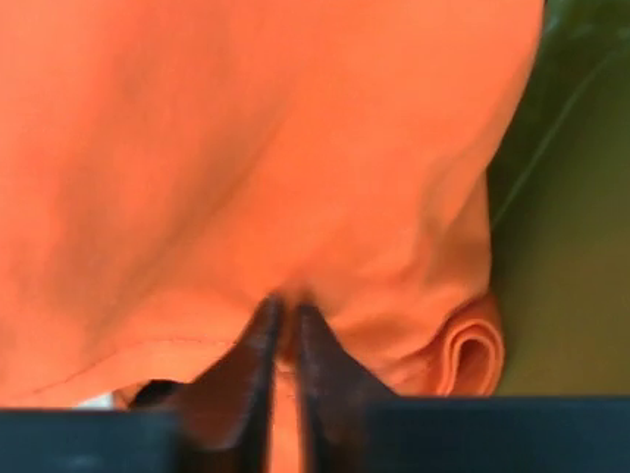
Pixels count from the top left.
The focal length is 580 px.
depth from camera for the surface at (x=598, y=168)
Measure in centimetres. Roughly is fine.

16 centimetres.

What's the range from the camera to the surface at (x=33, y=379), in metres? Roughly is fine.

0.14 metres.

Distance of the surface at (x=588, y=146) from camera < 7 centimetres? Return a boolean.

False

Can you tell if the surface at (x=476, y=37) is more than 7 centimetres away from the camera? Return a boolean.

True

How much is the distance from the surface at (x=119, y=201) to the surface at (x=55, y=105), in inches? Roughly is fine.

1 inch.

